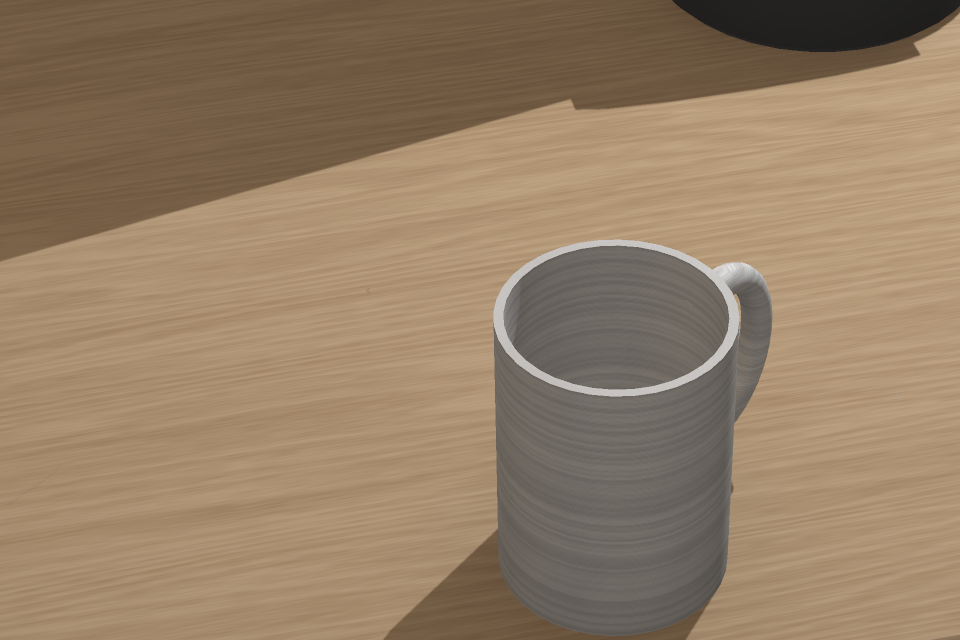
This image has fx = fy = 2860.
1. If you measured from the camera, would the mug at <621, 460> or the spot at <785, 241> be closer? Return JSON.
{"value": "mug at <621, 460>"}
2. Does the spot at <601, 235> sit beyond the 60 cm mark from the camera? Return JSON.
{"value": true}
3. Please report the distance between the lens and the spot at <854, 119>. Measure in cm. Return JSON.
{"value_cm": 108.8}
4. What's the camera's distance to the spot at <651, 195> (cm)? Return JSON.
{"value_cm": 105.4}
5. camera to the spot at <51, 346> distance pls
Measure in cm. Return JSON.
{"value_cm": 99.4}
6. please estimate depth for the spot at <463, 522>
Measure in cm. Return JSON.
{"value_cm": 92.2}
